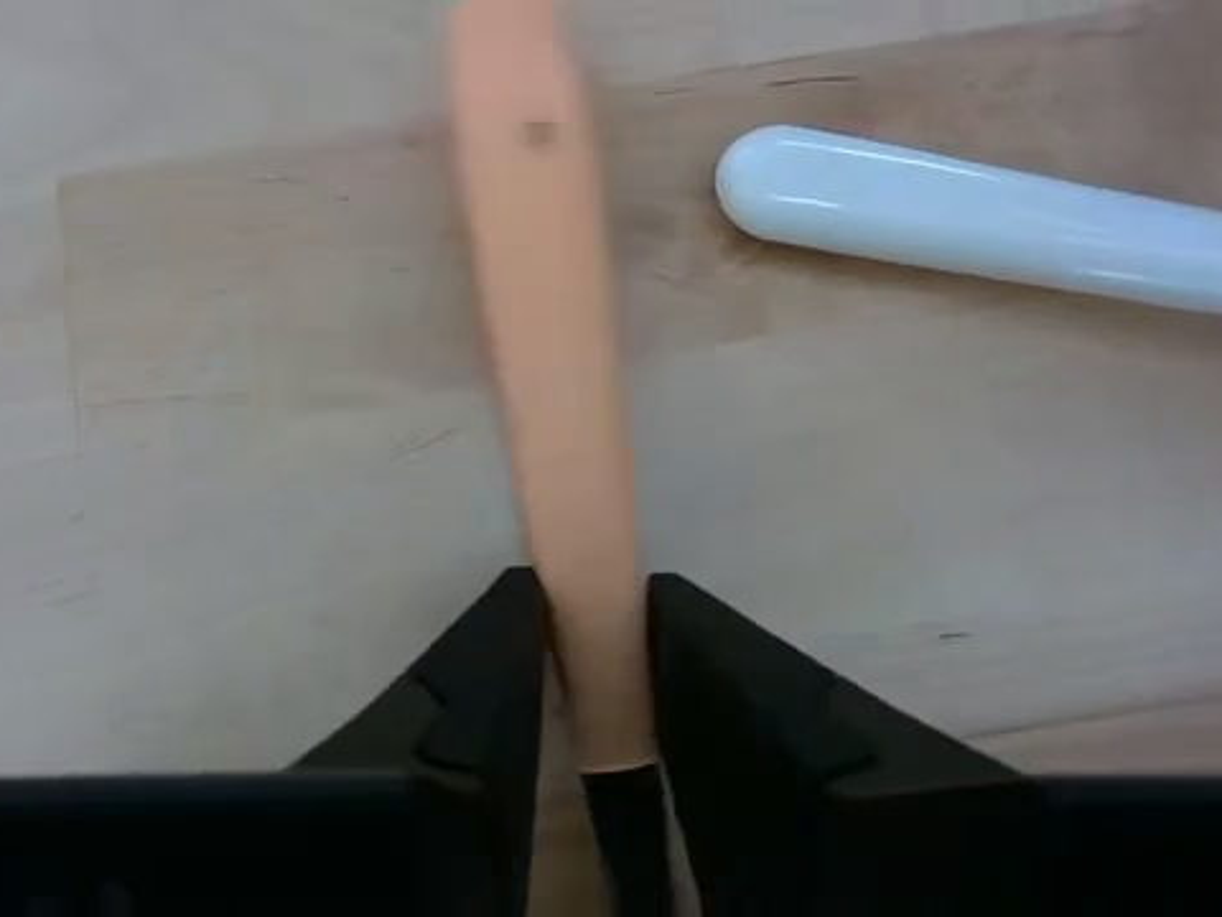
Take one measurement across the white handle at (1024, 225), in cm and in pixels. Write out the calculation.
Real span ≈ 1.4 cm
Edges: (1014, 281), (1034, 173)
Span in pixels = √((1034 - 1014)² + (281 - 173)²) = 110 px
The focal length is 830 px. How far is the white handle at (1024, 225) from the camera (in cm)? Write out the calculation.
Distance = focal length · real span / span in pixels = 830 · 1.4 / 110 = 10.6 cm
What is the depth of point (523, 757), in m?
0.064
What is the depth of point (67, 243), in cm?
11.1
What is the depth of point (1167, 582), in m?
0.106
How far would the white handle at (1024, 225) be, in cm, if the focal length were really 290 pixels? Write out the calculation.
Distance = focal length · real span / span in pixels = 290 · 1.4 / 110 = 3.7 cm
